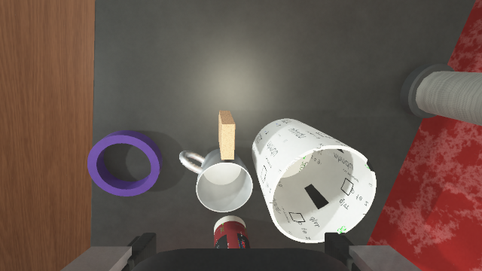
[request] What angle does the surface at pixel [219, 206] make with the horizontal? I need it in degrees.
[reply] approx. 88 degrees
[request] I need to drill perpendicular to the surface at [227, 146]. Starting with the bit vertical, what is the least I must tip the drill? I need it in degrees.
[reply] approx. 0 degrees
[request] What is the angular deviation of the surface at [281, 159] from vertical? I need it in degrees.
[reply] approx. 2 degrees
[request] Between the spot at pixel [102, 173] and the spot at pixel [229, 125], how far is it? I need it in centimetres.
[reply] approx. 22 cm
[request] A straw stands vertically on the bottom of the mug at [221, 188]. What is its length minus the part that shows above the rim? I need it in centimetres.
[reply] approx. 6 cm
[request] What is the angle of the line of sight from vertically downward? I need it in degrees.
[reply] approx. 20 degrees
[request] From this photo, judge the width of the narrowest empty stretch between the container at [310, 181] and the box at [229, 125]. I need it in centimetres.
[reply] approx. 4 cm
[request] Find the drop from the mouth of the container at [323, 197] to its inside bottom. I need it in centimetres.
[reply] approx. 14 cm
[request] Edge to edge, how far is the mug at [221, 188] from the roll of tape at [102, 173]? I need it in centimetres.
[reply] approx. 4 cm
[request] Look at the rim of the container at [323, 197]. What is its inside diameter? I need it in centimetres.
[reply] approx. 12 cm
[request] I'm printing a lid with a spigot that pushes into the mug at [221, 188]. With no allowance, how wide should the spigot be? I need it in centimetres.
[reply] approx. 8 cm
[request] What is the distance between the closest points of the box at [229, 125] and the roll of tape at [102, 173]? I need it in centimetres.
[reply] approx. 9 cm
